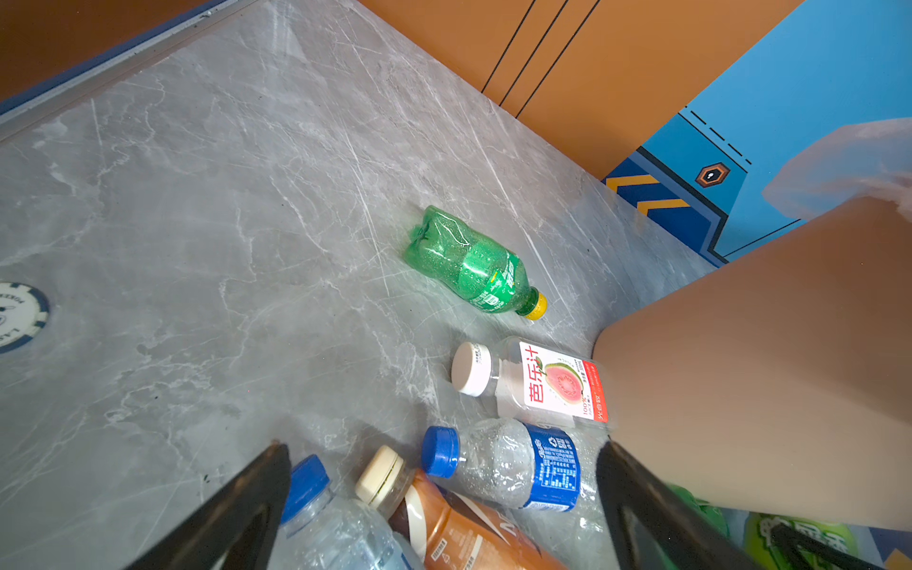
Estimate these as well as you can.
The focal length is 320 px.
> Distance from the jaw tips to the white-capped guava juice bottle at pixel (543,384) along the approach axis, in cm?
14.2cm
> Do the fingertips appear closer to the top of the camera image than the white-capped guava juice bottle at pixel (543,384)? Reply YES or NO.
NO
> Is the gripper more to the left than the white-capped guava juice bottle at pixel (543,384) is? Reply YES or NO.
YES
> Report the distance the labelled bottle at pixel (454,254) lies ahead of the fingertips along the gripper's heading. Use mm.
198mm
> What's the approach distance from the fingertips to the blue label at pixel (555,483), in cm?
8.2cm
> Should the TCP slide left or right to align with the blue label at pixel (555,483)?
right
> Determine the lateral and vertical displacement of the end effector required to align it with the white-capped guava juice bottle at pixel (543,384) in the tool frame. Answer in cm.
right by 8.6cm; down by 10.8cm
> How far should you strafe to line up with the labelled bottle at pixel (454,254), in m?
right by 0.012m
